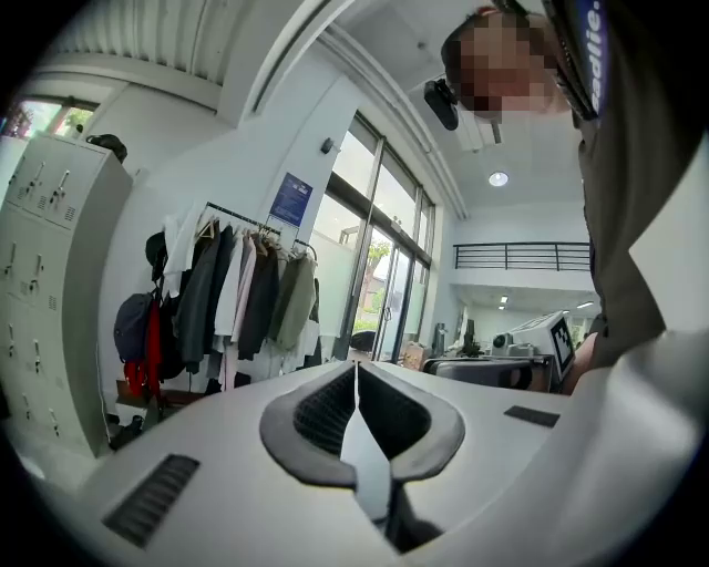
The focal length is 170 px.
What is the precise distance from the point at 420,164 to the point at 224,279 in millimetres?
4333

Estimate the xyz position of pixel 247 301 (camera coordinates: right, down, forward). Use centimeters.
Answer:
(-59.0, 12.0, 82.5)

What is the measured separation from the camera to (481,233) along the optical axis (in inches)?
179.08

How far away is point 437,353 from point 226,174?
5295mm

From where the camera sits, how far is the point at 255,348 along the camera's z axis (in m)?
0.851

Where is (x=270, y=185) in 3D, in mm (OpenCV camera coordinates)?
(-730, -822, 1251)

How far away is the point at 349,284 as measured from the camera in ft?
7.857

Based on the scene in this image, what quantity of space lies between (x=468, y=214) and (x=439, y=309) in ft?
11.333

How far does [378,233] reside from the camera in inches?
112.63

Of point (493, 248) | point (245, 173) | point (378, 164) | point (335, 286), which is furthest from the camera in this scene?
point (493, 248)

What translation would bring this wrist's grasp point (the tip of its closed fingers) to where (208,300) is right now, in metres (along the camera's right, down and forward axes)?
(-0.739, 0.050, 0.569)

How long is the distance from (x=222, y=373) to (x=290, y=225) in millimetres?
1268

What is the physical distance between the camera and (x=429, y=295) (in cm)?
417.5

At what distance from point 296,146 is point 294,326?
66.01 inches

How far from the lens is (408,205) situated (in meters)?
3.617

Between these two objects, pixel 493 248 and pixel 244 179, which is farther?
pixel 493 248

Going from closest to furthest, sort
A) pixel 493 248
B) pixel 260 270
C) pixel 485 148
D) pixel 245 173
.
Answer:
pixel 260 270, pixel 245 173, pixel 485 148, pixel 493 248

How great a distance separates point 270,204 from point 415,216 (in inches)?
138.87

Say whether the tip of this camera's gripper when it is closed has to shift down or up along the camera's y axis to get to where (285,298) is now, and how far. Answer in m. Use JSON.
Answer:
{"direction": "down", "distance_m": 0.067}

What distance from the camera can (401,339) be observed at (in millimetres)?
3410

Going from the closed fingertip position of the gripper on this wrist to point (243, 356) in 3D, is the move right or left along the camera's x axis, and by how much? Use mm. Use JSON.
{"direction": "left", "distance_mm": 641}

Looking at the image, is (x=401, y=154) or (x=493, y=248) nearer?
(x=401, y=154)

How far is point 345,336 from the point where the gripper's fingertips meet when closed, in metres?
2.302

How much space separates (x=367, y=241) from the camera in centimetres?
254.8

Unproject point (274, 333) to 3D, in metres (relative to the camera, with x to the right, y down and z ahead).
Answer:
(-0.551, 0.369, 1.048)

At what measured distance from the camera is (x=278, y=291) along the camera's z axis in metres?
0.967

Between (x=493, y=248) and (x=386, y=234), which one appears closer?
(x=386, y=234)
